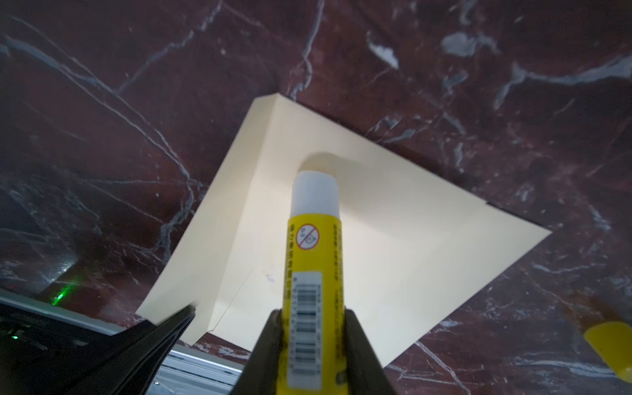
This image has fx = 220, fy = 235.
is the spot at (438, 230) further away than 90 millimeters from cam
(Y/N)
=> Y
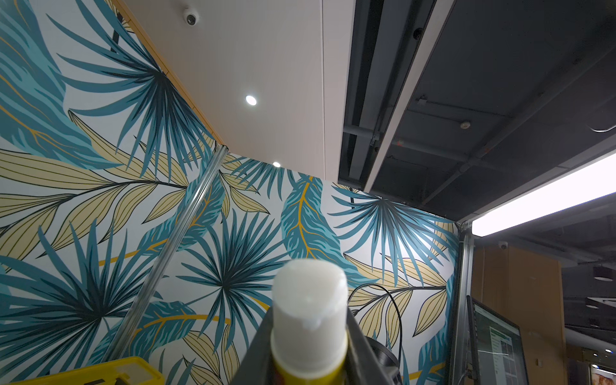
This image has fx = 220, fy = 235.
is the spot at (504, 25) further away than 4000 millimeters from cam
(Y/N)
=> N
